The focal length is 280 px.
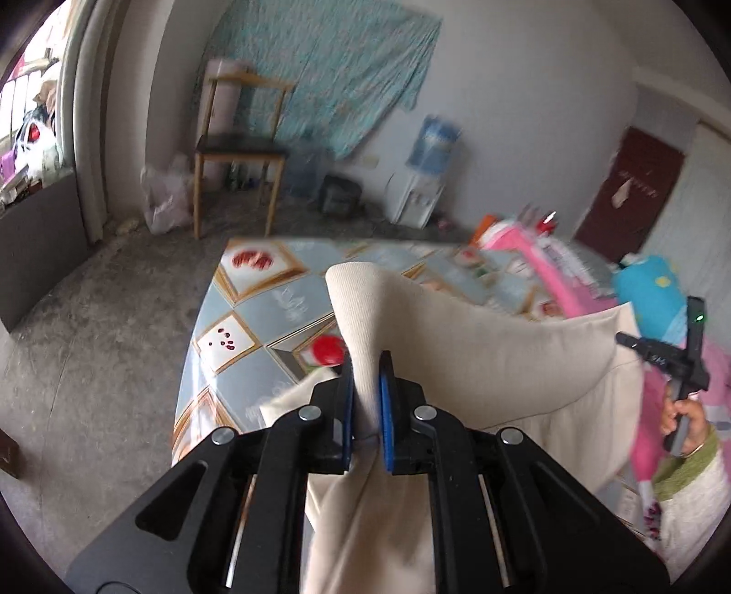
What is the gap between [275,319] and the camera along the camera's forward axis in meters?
0.331

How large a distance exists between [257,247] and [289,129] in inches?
58.87

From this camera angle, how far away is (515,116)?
172.6 centimetres

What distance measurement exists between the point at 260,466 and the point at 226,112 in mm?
1709

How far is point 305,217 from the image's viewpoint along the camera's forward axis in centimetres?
159.1

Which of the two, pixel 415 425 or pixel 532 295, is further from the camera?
pixel 532 295

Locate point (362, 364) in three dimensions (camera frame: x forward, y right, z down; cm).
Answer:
(10.0, -0.2, 2.7)

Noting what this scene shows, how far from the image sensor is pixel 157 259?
0.930 metres

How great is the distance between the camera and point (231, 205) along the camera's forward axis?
142.7 cm

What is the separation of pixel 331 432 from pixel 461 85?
7.191 ft

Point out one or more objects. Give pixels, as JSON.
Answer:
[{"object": "cream garment", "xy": [479, 355]}]

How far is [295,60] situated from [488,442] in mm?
1892

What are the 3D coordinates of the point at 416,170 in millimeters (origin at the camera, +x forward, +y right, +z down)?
(1741, 339, -813)

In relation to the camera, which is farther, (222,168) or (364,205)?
(364,205)

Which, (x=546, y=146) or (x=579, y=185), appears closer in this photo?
(x=546, y=146)

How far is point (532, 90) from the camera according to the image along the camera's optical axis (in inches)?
61.48

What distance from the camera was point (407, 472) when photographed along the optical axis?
64mm

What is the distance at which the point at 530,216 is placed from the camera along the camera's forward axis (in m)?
1.162
